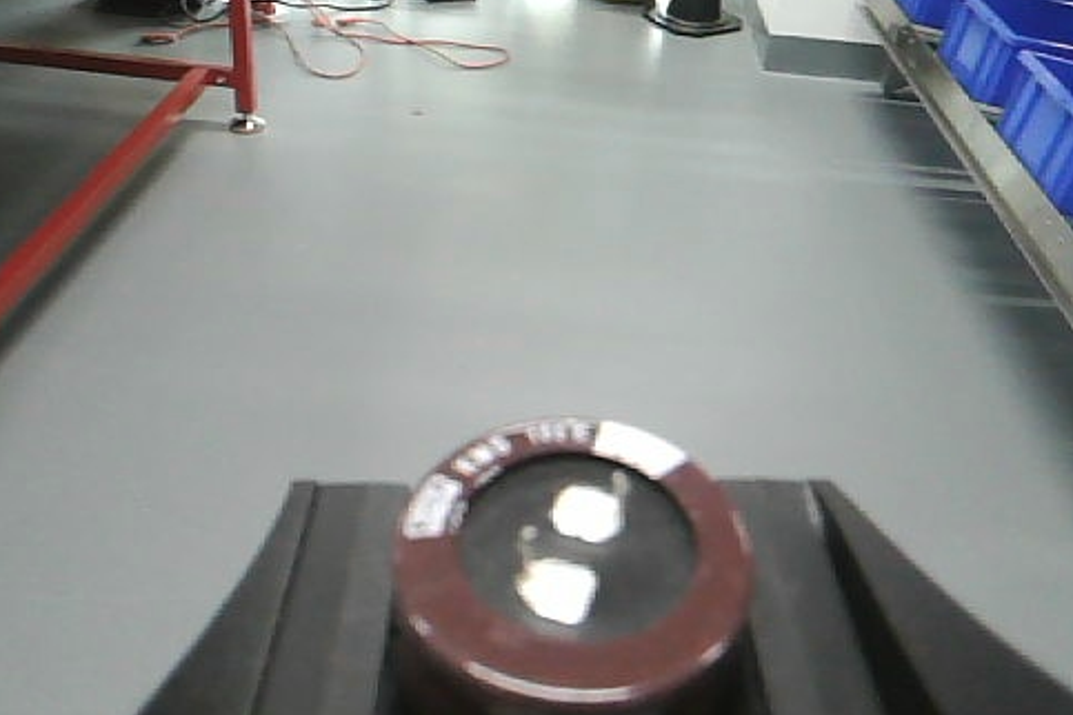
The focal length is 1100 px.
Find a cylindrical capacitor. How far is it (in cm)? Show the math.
Pixel: (572, 558)
Edges: (398, 623), (743, 623)
Span in pixels = 743 - 398 = 345 px
Physical span ≈ 2.8 cm
Distance = focal length · physical span / span in pixels = 1100 · 2.8 / 345 = 8.9 cm
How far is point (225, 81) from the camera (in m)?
2.507
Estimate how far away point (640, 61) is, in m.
3.123
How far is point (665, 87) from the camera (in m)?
2.986
